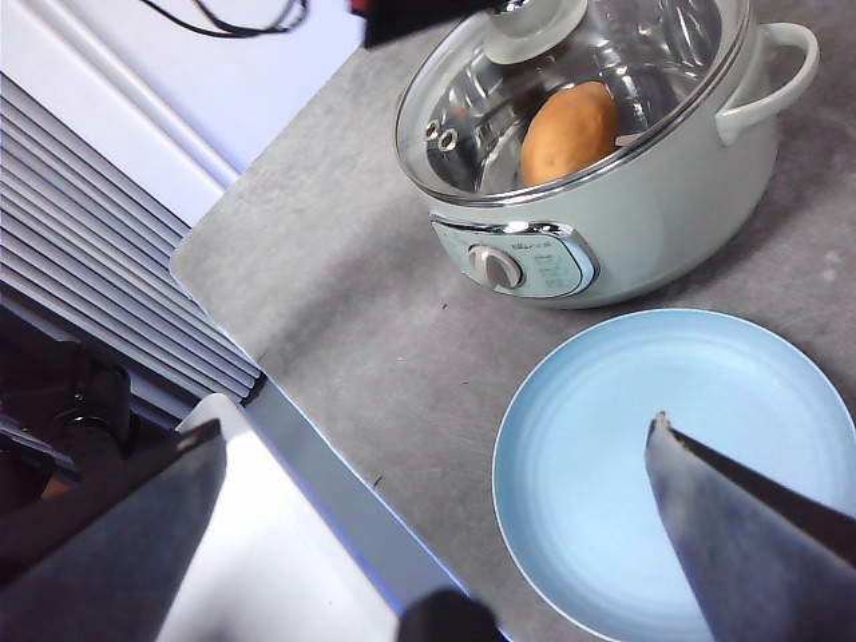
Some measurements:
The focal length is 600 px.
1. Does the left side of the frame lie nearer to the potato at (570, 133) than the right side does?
no
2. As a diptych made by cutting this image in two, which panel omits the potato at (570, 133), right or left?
left
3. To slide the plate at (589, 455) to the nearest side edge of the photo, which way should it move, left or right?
right
